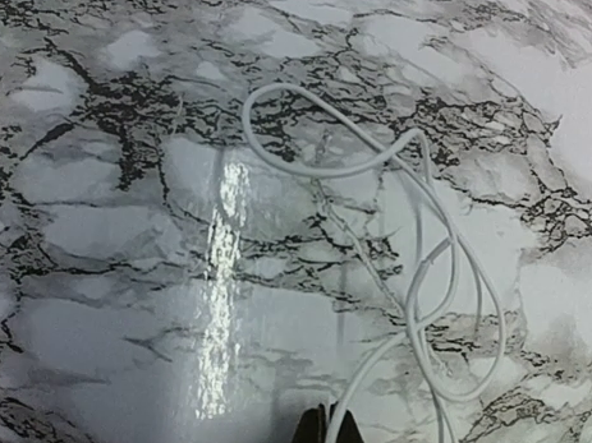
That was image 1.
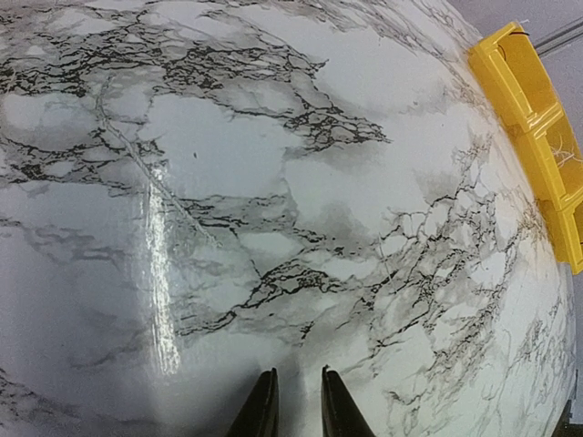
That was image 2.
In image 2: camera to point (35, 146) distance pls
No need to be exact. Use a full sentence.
Along the camera's viewing axis, point (35, 146) is 3 in out.
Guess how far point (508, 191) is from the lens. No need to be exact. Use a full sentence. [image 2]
Point (508, 191) sits 10 in from the camera.
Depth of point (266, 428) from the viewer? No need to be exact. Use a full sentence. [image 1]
By my estimate, point (266, 428) is 4 in from the camera.
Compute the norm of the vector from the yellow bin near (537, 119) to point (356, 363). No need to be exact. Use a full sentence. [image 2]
The direct distance between the yellow bin near (537, 119) and point (356, 363) works out to 14 in.
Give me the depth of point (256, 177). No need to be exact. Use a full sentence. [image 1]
In camera coordinates, point (256, 177) has a depth of 4 in.
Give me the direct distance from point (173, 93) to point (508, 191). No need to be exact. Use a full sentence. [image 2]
Point (173, 93) and point (508, 191) are 12 in apart.
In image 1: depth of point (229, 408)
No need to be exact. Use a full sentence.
By my estimate, point (229, 408) is 4 in from the camera.
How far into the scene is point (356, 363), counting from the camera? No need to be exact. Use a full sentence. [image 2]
Point (356, 363) has a depth from the camera of 5 in.
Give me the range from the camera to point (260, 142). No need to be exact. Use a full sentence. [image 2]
The distance from the camera to point (260, 142) is 5 in.
